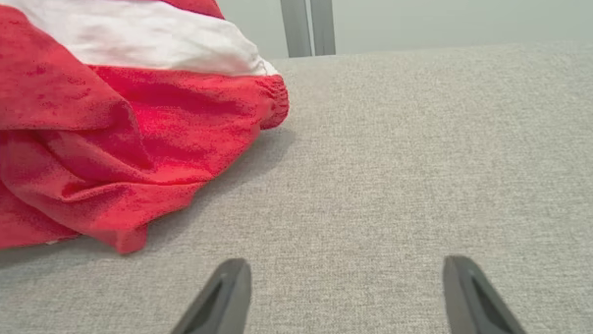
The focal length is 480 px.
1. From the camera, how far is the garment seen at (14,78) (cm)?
21.6 cm
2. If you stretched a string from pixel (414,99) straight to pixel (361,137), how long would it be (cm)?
6.7 cm
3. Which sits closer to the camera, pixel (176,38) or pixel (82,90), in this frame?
Pixel (82,90)
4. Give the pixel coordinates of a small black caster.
Not in this picture
